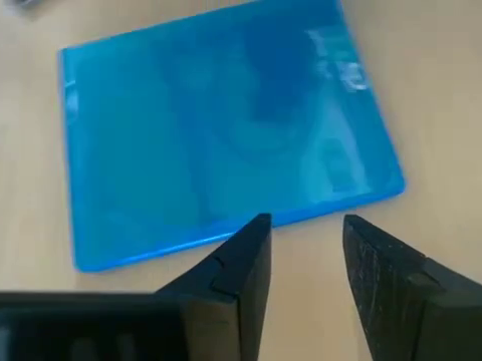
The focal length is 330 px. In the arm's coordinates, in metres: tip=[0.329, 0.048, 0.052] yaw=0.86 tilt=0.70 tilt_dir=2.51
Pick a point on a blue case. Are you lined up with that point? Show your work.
Blue case: pixel (223, 121)
Going straight down, the gripper lands at: (307, 254)
Error right in the picture ≈ -0.042 m
Error up in the picture ≈ 0.068 m
Picture right, in the arm's axes = (cos(yaw), sin(yaw)) = (cos(0.86), sin(0.86)) = (0.652, 0.758)
Picture up, in the arm's axes = (-sin(yaw), cos(yaw)) = (-0.758, 0.652)
Move = error right * picture right + error up * picture up = -0.042 * (0.652, 0.758) + 0.068 * (-0.758, 0.652) = (-0.079, 0.013) m
Goal = tip + move = (0.329, 0.048) + (-0.079, 0.013) = (0.250, 0.061) m
Length of the move = sqrt((-0.079)^2 + 0.013^2) = 0.080 m
Lined up (within 0.02 m)? 0.080 >= 0.02, so no
